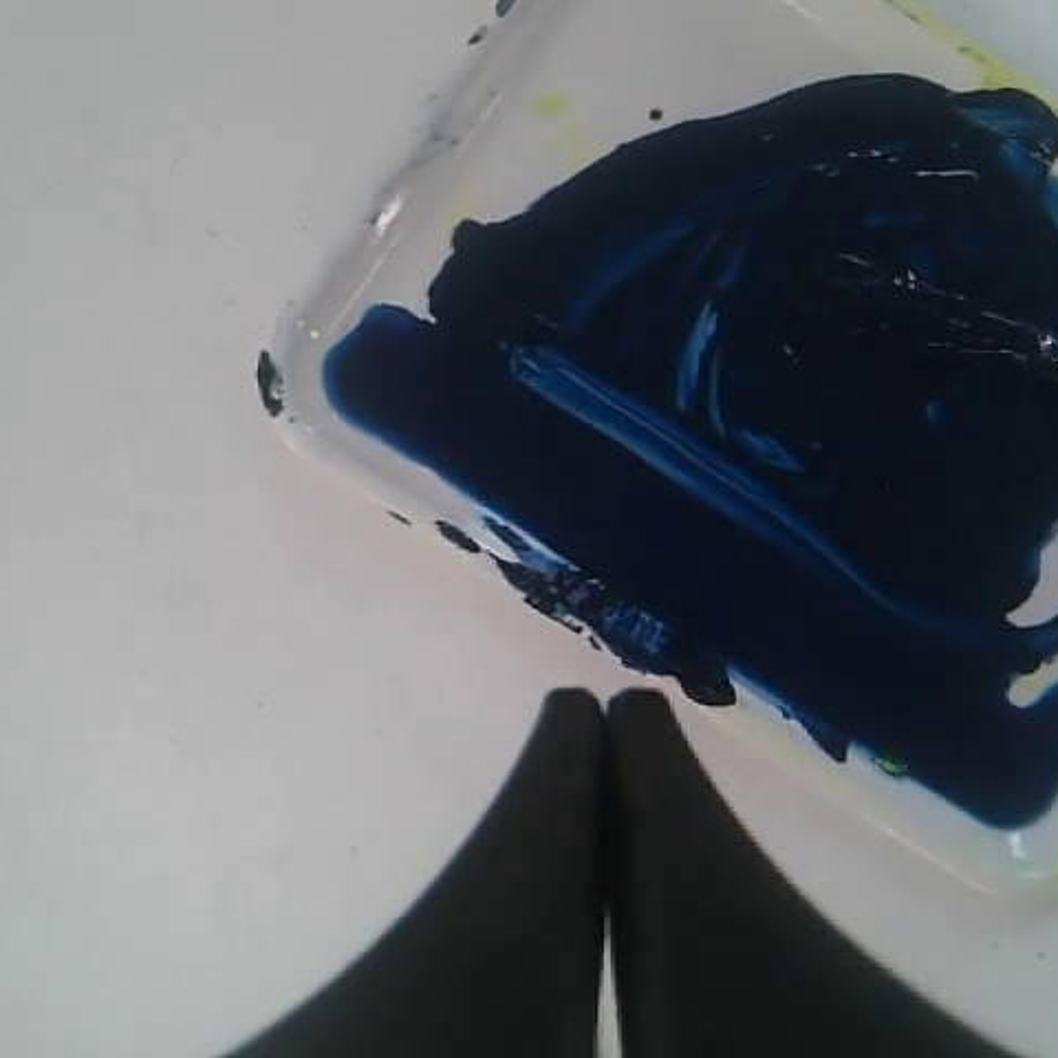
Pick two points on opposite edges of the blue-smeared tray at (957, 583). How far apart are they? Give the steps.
Real size: about 19.7 cm
Opposite edges: (641, 672), (1016, 82)
Size in pixels = sqrt((1016 - 641)^2 + (672 - 82)^2) = 699 px
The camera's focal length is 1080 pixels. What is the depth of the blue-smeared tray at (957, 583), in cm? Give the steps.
Depth = focal length * real size / size in pixels = 1080 * 19.7 / 699 = 30.4 cm
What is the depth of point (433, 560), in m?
0.291
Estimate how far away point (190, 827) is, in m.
0.279
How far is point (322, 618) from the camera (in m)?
0.287
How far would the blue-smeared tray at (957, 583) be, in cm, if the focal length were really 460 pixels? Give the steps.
Depth = focal length * real size / size in pixels = 460 * 19.7 / 699 = 13.0 cm
